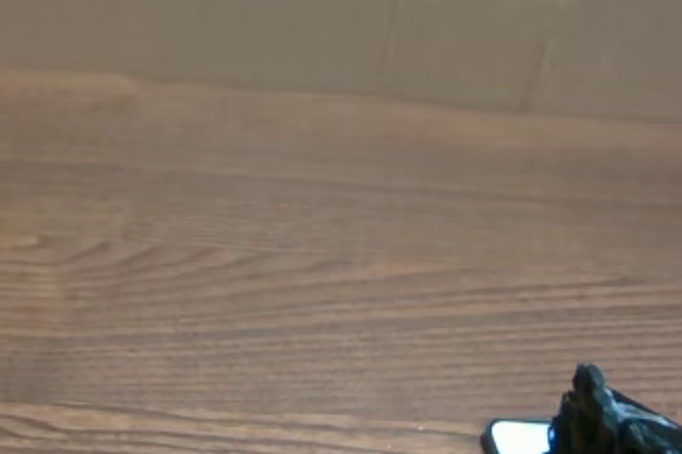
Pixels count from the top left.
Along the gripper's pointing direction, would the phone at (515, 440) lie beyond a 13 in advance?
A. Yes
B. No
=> B
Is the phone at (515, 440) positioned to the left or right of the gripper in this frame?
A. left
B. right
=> B
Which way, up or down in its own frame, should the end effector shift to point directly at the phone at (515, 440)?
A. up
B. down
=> B
